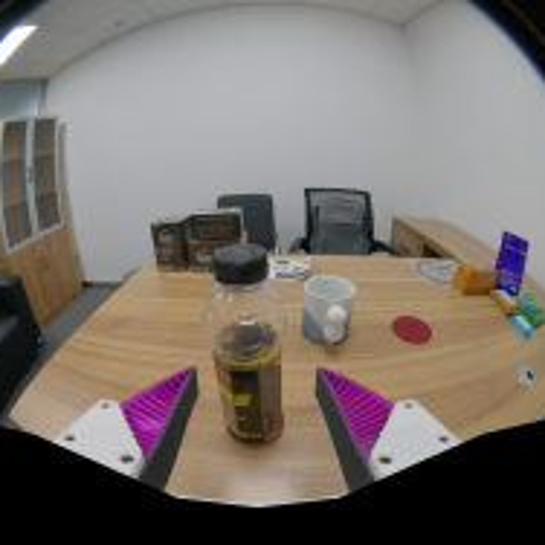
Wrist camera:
Q1. Tell me the distance from the viewpoint to the round wooden table at (108, 352). (in metres) Round it.
A1. 0.37 meters

Q2. Tell which is farther away: the surface at (300, 285) or the white cup at (329, 308).
A2. the surface at (300, 285)

Q3. Give the depth of the surface at (68, 363) relative to the camera. (in metres) Round it.
A3. 0.33 meters

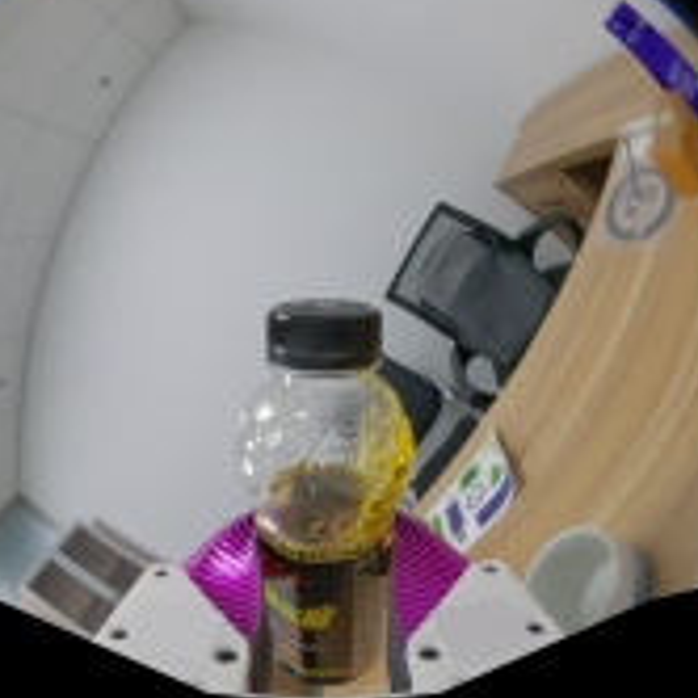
Q4. Tell me the distance from the viewpoint to the surface at (637, 388). (in metres) Round it.
A4. 0.29 meters

Q5. Tell which is farther away: the small carton at (485, 485) or the black office chair at (477, 283).
A5. the black office chair

Q6. Give the depth of the surface at (296, 199) relative to the camera. (in metres) Round it.
A6. 1.49 meters

